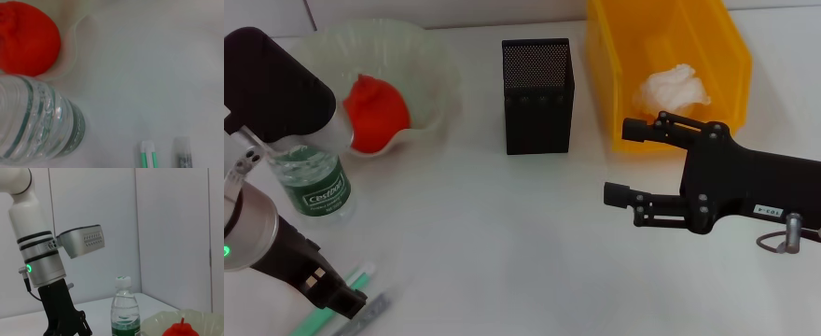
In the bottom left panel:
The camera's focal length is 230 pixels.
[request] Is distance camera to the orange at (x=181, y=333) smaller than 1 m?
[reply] Yes.
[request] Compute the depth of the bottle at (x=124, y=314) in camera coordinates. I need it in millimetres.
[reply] Its depth is about 447 mm.
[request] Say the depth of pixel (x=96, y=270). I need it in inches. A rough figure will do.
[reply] Close to 36 in.
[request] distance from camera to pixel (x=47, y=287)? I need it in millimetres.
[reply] Around 413 mm.
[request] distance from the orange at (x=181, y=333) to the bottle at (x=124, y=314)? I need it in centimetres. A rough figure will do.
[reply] My estimate is 12 cm.
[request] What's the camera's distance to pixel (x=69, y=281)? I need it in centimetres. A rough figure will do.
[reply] It's 88 cm away.
